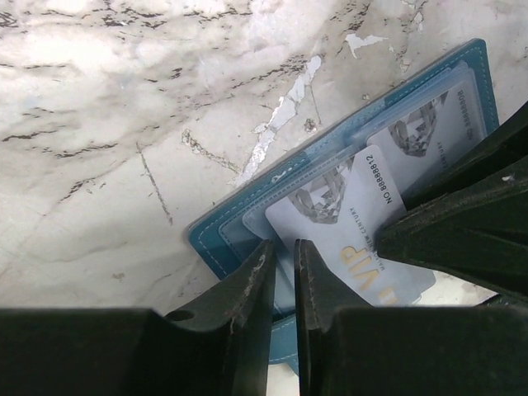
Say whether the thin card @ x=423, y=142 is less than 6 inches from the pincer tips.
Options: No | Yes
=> Yes
